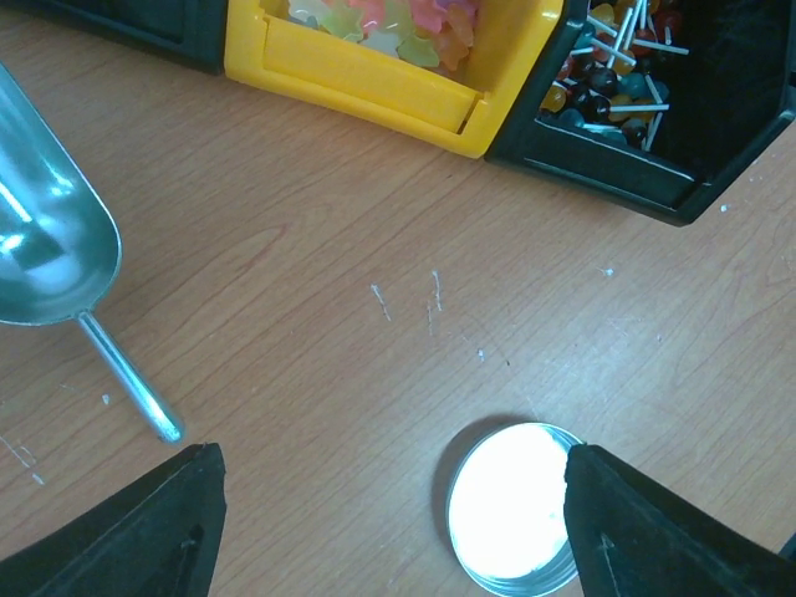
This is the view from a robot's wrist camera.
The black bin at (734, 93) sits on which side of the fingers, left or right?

Right.

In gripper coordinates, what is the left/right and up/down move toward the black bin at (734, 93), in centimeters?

Right: 16.4 centimeters and up: 6.5 centimeters.

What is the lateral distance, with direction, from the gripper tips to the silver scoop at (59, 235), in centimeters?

Left: 13.5 centimeters.

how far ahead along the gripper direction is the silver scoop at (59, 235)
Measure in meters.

0.113 meters.

